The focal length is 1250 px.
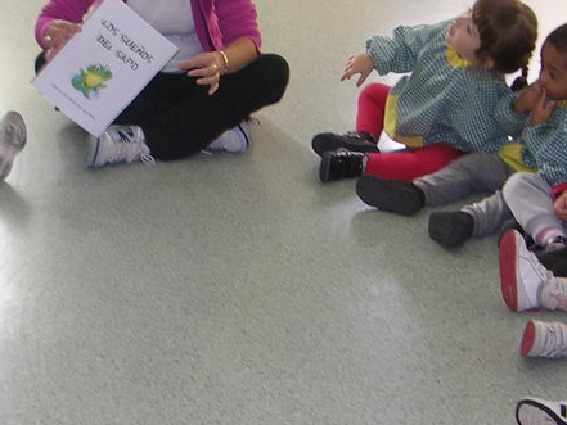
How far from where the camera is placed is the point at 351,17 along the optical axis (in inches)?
200

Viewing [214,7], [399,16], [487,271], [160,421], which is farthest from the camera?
[399,16]

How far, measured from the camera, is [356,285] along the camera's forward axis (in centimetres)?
306

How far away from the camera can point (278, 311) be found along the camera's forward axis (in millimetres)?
2927

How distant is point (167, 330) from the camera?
283 cm

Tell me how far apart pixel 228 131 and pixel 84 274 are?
2.88 ft

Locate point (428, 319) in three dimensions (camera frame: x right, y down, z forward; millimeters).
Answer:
(336, 249, 2928)

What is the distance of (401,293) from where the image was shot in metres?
3.04

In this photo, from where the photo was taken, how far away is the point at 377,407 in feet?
8.47

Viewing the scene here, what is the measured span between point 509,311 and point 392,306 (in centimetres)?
27

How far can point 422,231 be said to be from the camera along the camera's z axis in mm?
3354

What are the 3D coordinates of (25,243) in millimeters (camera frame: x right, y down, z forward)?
(-669, 79, 3199)

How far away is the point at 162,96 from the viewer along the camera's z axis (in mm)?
3801

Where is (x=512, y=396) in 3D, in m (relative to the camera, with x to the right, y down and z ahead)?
(0.48, 0.39, 2.64)

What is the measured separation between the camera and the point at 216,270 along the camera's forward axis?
10.2 feet

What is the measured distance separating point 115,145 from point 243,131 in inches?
15.9

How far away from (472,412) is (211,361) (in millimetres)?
567

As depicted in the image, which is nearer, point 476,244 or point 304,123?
point 476,244

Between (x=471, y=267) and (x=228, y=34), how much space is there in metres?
1.12

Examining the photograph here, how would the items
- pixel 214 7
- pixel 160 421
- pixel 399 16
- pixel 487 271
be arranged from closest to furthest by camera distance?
pixel 160 421 < pixel 487 271 < pixel 214 7 < pixel 399 16

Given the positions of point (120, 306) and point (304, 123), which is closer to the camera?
point (120, 306)

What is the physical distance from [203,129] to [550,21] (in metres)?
2.05
